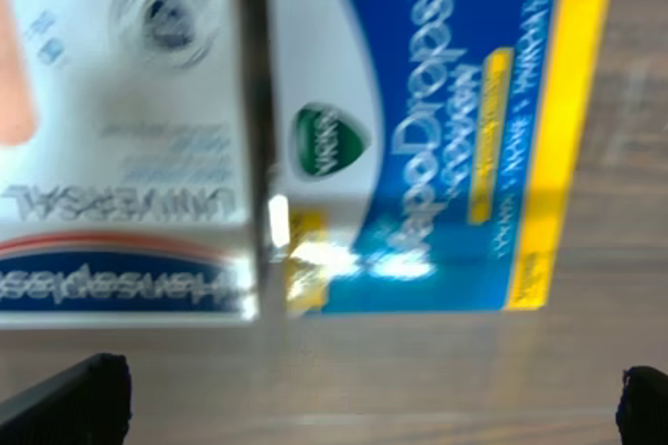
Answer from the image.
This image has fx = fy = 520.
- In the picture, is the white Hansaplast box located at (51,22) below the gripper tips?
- no
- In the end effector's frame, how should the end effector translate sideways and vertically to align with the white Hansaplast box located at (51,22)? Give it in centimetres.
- 6.7cm to the left, 5.9cm up
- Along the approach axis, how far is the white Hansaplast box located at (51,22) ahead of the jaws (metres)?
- around 0.043m
